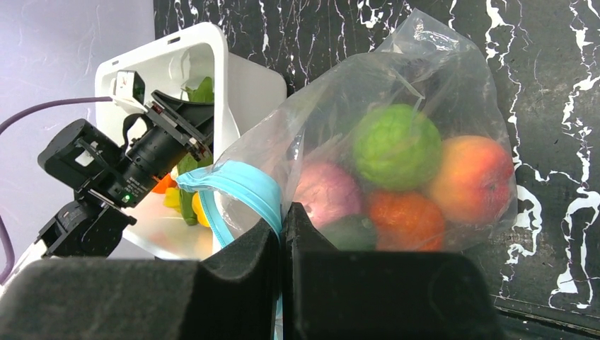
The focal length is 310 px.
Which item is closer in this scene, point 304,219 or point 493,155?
point 304,219

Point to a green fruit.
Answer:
(396, 145)

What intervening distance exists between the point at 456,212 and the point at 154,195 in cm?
60.6

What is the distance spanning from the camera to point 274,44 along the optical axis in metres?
0.485

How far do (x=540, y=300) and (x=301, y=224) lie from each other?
0.977ft

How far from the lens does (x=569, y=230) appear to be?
0.266 metres

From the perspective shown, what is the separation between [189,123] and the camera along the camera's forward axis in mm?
399

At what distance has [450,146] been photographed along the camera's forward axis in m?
0.263

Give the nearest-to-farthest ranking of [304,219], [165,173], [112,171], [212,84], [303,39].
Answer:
[304,219] < [112,171] < [165,173] < [303,39] < [212,84]

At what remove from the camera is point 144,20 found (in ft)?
2.448

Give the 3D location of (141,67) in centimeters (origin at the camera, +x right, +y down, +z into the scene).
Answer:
(-25.6, -17.0, 49.0)

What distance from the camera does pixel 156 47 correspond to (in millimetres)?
433

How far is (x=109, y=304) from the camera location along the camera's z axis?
3.0cm

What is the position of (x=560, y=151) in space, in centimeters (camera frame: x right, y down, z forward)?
(23.0, -1.9, 26.8)

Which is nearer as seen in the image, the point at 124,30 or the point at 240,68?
the point at 240,68

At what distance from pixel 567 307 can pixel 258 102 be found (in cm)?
38.6

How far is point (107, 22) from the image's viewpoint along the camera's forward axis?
0.686 m

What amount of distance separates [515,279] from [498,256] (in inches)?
0.98
